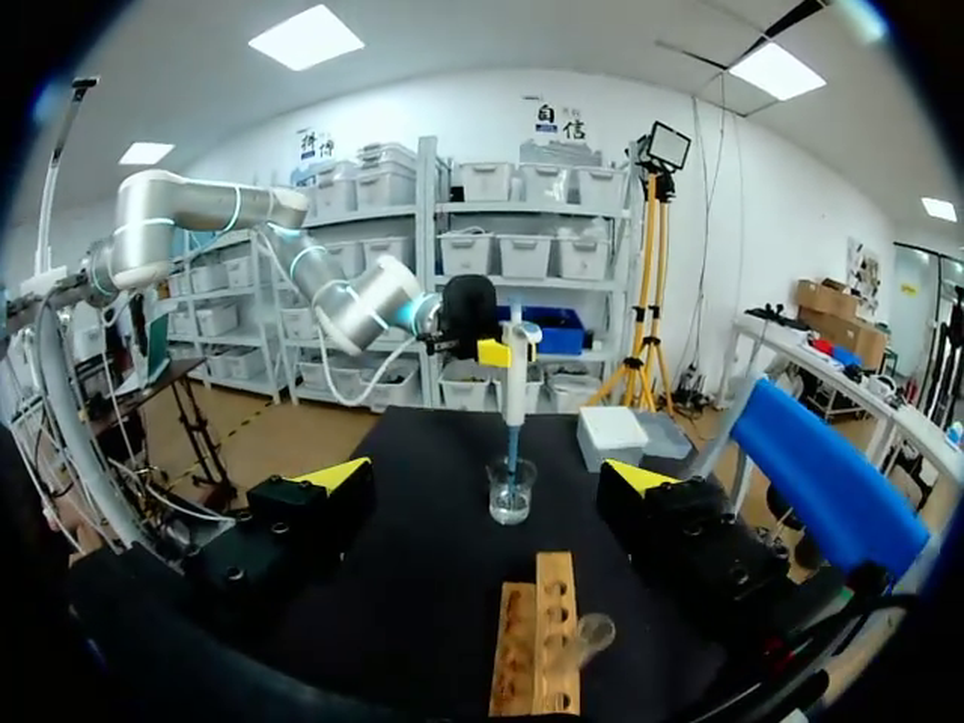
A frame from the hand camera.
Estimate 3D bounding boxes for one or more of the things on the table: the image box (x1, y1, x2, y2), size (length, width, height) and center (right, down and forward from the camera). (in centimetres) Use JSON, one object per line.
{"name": "glass beaker", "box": [487, 458, 536, 526], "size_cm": [6.3, 5.3, 8.0], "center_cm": [3.9, 19.0, 42.0]}

